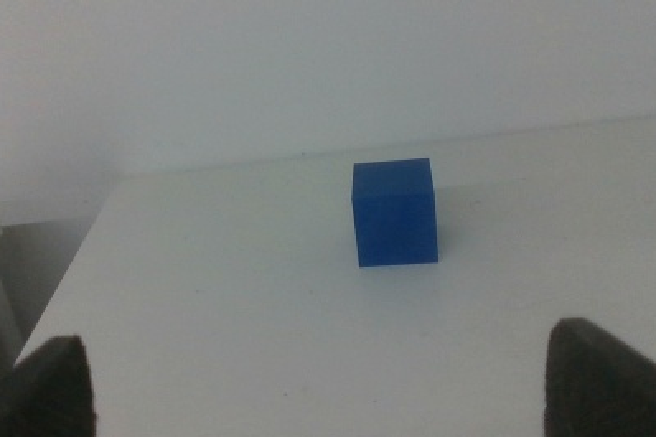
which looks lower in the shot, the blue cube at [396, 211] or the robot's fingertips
the robot's fingertips

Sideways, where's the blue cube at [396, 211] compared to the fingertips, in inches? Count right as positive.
+2.1

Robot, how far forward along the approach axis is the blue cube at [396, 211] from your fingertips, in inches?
12.5

